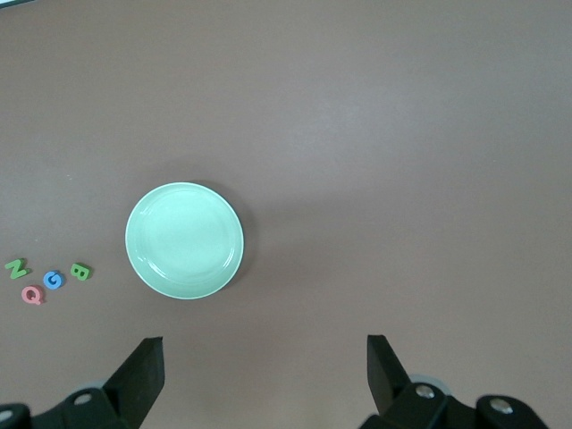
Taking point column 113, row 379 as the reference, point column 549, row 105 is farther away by 43.5cm.
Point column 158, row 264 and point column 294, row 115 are 34.3cm apart.
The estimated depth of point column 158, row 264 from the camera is 59.8cm.
